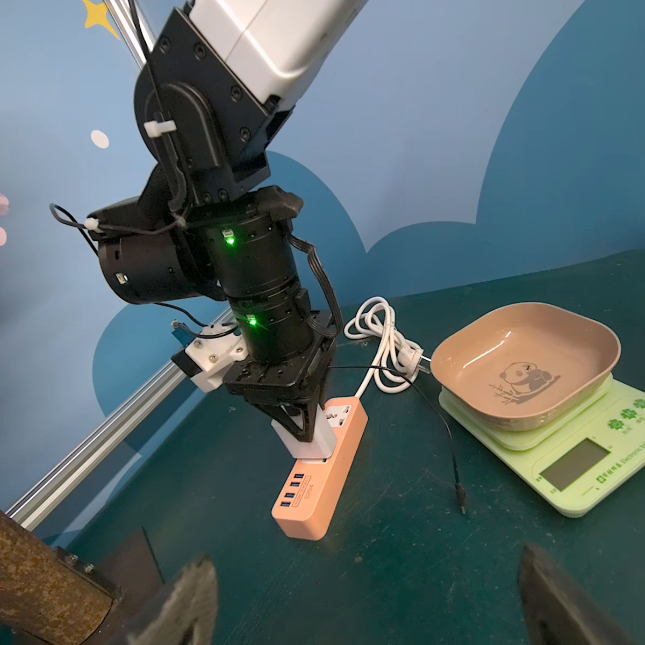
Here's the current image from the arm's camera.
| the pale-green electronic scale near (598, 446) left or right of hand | right |
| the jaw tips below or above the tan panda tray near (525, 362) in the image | below |
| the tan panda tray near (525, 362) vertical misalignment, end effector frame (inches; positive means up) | -3.4 |
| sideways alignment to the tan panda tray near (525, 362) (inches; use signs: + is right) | 6.3 |
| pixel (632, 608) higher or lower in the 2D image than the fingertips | lower |
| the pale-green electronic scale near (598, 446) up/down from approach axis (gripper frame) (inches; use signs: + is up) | -4.2 |
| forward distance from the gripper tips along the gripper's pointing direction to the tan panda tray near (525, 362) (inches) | 10.0 |
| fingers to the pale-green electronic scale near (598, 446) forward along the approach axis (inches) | 6.4 |
